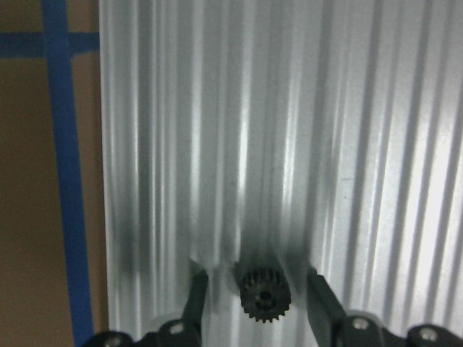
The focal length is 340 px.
### Planning a pinch grasp: is the gear narrower than the 4.6 centimetres finger gap?
Yes

### What is the distance between the camera and the gear? (Unit: centimetres) No need to be exact.
15

